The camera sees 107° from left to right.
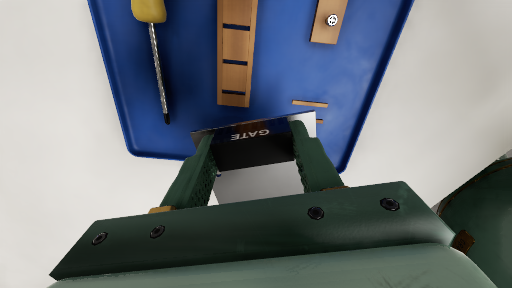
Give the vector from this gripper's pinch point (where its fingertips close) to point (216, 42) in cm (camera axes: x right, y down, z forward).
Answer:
(-3.7, -9.6, 3.7)

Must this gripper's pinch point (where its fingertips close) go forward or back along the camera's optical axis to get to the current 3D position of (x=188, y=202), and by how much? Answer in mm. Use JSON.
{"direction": "back", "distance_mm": 61}

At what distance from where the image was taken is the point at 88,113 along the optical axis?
23.3cm

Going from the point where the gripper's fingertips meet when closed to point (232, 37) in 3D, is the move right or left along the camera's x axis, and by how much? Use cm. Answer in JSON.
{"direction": "left", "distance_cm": 2.0}

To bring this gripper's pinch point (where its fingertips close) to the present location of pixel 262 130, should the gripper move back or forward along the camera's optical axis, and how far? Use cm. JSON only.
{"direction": "back", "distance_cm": 1.9}

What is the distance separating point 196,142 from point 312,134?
0.095m

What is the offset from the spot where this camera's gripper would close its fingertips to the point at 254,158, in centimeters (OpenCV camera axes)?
(0.1, 1.4, -1.7)

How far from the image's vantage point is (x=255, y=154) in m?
0.134

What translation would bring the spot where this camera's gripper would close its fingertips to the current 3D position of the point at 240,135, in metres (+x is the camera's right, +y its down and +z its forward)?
(-0.009, -0.002, -0.019)

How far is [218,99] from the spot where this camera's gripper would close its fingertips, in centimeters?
8.2

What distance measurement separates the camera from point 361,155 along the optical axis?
0.256m

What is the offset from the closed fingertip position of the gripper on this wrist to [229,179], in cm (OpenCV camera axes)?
(-2.3, 3.7, 2.7)

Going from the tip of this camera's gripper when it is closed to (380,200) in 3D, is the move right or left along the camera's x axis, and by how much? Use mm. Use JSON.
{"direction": "right", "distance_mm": 38}

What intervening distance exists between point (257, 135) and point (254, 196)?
84mm

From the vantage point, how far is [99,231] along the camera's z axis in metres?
0.067

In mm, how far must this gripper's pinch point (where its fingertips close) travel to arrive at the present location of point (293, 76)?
95

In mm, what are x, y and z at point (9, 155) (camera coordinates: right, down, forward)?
(-339, 16, 265)

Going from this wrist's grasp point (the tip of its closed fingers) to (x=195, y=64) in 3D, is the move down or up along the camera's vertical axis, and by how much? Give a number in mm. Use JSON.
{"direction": "up", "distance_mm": 78}

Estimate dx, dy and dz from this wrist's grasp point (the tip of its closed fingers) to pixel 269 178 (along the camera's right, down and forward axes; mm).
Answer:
(14, 36, 26)
